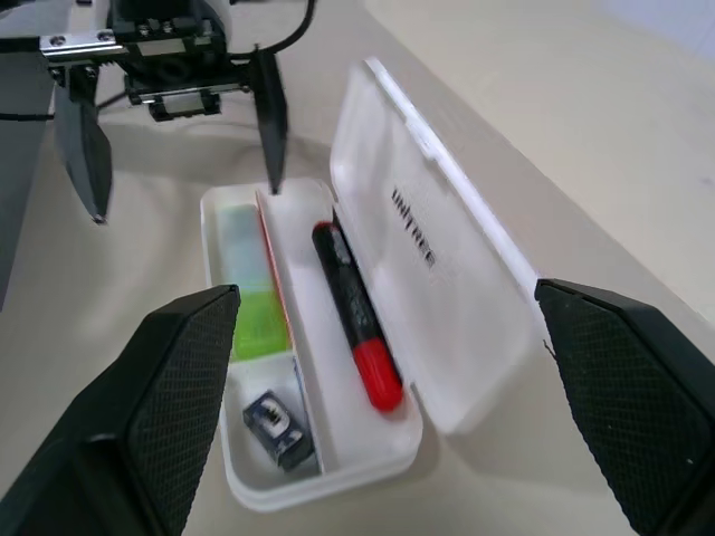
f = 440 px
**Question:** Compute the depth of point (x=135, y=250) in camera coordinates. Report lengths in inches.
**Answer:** 10.4 inches

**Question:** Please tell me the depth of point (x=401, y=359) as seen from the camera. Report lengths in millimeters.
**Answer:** 215 millimeters

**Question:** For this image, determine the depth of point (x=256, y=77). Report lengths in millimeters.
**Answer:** 218 millimeters

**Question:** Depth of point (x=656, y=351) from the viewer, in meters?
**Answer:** 0.066 meters

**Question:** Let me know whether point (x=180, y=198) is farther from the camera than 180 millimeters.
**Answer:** yes

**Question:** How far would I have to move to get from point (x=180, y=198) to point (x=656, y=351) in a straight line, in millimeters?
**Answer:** 288 millimeters

